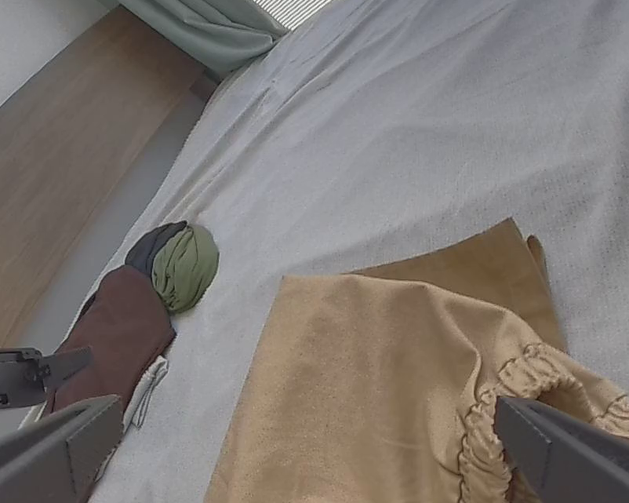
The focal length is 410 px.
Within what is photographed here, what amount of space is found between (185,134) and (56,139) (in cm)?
41.7

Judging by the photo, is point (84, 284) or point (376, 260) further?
point (84, 284)

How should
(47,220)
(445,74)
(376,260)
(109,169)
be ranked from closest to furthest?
(376,260) < (445,74) < (47,220) < (109,169)

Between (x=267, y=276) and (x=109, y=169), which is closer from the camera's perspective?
(x=267, y=276)

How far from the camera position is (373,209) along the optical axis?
355 millimetres

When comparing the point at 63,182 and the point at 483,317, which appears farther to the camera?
the point at 63,182

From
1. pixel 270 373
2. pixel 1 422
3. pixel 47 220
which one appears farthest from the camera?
pixel 47 220

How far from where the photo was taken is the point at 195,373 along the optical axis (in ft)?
1.363

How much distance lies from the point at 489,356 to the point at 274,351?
146mm

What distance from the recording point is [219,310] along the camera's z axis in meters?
0.456

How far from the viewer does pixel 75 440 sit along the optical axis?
0.074 metres

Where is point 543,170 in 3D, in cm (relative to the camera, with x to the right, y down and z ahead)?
(15.1, -5.0, 24.2)

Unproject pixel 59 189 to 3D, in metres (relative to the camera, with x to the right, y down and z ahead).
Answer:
(-0.672, -0.149, 0.948)

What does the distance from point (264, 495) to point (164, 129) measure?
1205 mm

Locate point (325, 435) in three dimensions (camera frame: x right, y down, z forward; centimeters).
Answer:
(0.7, 10.6, 22.7)

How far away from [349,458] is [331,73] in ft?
1.944

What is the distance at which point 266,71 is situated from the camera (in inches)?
40.64

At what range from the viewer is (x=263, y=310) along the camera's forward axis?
1.263 ft

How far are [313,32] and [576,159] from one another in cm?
89.8

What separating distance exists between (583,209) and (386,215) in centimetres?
15.9

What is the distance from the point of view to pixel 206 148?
3.085 feet

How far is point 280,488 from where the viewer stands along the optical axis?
0.732ft

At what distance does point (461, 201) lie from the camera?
0.284 metres
